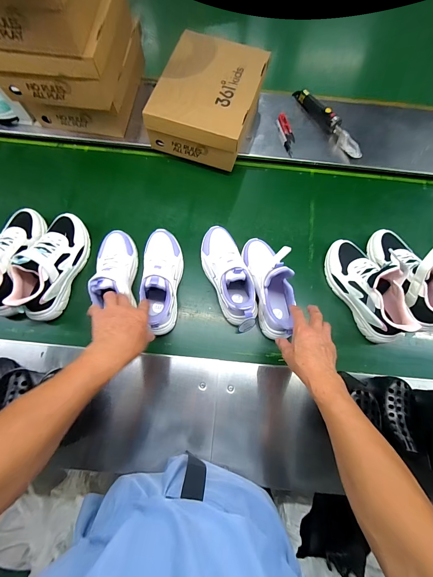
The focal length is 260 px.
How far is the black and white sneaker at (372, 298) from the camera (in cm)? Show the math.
Opposite edges: (340, 239), (404, 334)
Real size across the line of sight ~ 26.7 cm
Size in pixels = sqrt((404 - 340)**2 + (334 - 239)**2) = 115 px
Distance from the camera = focal length * real size / size in pixels = 260 * 26.7 / 115 = 60.4 cm
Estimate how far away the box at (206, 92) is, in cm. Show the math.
Opposite edges: (222, 38), (185, 159)
Real size across the line of sight ~ 33.8 cm
Size in pixels = sqrt((222 - 185)**2 + (159 - 38)**2) = 127 px
Distance from the camera = focal length * real size / size in pixels = 260 * 33.8 / 127 = 69.2 cm
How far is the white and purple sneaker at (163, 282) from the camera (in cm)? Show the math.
Opposite edges: (167, 230), (155, 336)
Real size across the line of sight ~ 24.1 cm
Size in pixels = sqrt((167 - 155)**2 + (336 - 230)**2) = 107 px
Distance from the camera = focal length * real size / size in pixels = 260 * 24.1 / 107 = 58.6 cm
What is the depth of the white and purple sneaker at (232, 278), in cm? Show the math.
Opposite edges: (207, 230), (251, 327)
Real size across the line of sight ~ 25.0 cm
Size in pixels = sqrt((251 - 207)**2 + (327 - 230)**2) = 107 px
Distance from the camera = focal length * real size / size in pixels = 260 * 25.0 / 107 = 60.7 cm
